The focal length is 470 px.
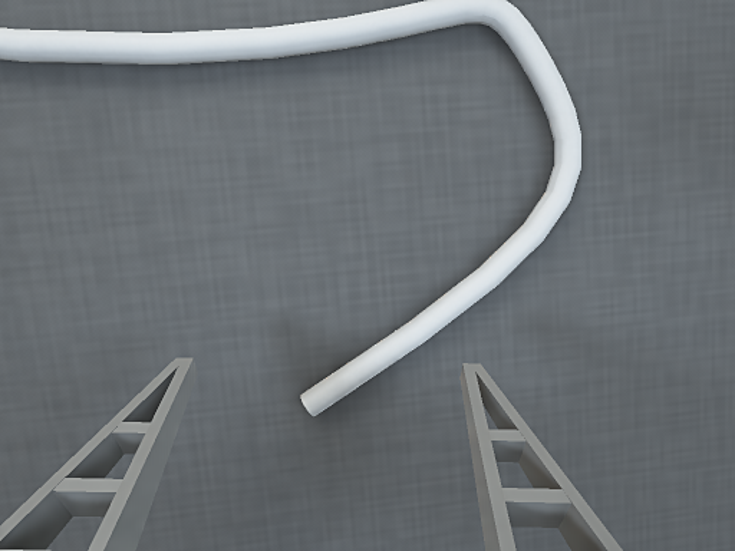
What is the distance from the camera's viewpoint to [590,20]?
126mm

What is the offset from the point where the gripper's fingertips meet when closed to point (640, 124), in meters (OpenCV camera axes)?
(0.084, -0.062, 0.028)

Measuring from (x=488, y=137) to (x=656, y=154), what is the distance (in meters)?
0.05

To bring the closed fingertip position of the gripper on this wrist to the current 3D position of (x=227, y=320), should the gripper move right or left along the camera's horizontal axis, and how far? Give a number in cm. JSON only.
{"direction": "left", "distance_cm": 2.9}

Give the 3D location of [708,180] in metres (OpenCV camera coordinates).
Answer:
(0.097, -0.027, 0.135)

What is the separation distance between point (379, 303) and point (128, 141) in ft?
0.25

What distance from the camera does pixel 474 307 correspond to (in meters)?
0.13

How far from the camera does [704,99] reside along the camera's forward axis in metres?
0.13

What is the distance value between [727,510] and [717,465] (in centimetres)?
1.6

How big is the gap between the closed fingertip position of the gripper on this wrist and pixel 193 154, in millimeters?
65

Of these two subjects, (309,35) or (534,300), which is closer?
(309,35)

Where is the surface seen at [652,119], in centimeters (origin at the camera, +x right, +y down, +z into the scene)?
(7.9, -4.3, 13.1)

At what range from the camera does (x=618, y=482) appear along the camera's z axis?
143 mm

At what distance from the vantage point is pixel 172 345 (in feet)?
0.41

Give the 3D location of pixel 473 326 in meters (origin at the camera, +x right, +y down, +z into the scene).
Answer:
(0.030, 0.014, 0.133)

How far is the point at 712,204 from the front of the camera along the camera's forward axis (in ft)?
0.45

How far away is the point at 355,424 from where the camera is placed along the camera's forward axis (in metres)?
0.13

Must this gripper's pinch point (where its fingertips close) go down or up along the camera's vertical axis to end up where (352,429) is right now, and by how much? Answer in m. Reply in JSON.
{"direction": "down", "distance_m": 0.023}

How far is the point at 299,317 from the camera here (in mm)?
128

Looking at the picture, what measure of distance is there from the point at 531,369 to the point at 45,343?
0.13 m

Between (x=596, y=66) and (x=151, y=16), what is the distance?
0.12 m

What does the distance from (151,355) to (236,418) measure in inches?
1.10

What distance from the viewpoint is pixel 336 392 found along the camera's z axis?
0.407 feet
